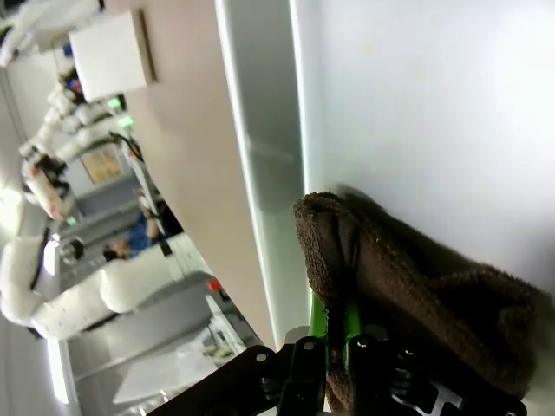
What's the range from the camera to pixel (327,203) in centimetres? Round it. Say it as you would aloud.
thirteen centimetres
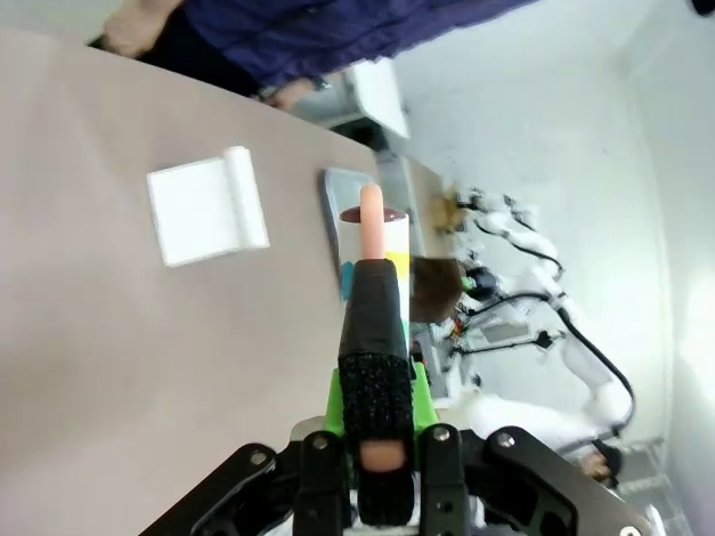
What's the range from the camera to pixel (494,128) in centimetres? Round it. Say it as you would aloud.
three hundred sixty-eight centimetres
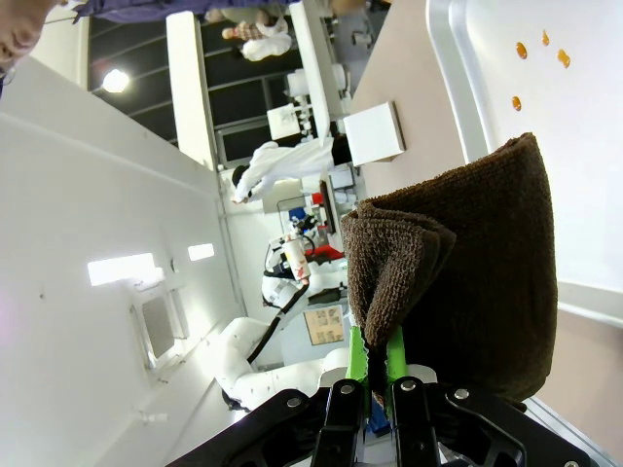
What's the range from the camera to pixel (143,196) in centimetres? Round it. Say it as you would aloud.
three hundred twenty-three centimetres
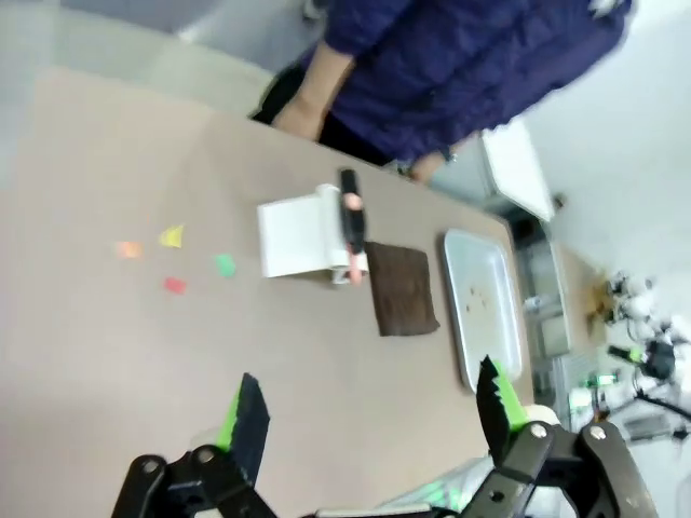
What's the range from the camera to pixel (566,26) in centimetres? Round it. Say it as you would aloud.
fifty-two centimetres
